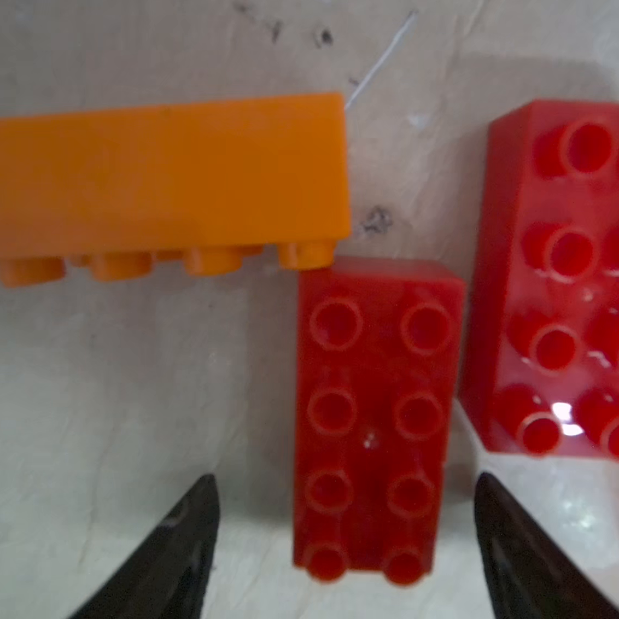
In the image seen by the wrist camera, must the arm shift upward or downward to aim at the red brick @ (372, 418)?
Move up in the image.
